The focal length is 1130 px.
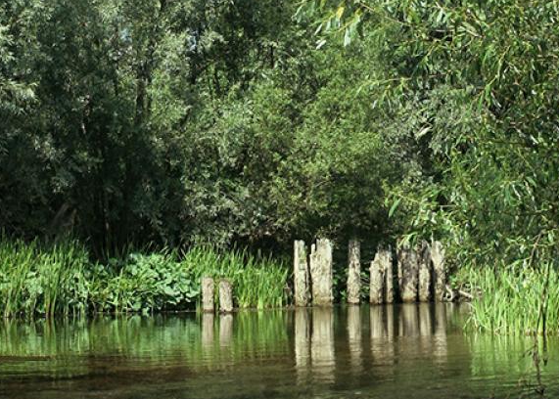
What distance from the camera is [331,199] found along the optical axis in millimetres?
32662

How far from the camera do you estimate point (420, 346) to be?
18.0 m

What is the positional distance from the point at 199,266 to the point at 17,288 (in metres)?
5.19

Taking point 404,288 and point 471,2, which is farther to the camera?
point 404,288

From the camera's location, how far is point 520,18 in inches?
349

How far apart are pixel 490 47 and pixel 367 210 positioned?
24586 millimetres

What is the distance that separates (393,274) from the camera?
112 feet

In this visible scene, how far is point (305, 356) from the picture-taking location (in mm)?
16878

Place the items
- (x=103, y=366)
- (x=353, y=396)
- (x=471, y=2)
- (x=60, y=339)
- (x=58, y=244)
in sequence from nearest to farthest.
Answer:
1. (x=471, y=2)
2. (x=353, y=396)
3. (x=103, y=366)
4. (x=60, y=339)
5. (x=58, y=244)

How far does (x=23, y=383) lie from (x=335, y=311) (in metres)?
15.9

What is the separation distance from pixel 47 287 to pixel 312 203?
8772mm

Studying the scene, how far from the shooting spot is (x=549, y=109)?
9.30 m

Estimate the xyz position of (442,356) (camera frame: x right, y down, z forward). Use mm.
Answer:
(2328, 2251, 16258)

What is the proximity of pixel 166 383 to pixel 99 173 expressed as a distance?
63.7 ft

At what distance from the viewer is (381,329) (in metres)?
22.4

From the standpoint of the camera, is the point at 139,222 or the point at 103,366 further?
the point at 139,222

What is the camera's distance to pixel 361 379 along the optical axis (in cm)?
1374

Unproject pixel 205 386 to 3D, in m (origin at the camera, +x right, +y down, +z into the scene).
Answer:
(-0.88, 2.22, 13.37)

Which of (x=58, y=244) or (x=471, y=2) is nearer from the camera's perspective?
(x=471, y=2)

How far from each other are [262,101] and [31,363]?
1744cm

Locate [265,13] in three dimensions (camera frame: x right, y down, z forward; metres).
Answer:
(-0.43, -5.89, 35.63)

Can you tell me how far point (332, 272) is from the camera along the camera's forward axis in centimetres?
3215

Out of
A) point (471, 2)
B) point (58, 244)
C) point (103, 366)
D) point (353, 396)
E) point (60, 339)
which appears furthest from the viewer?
point (58, 244)
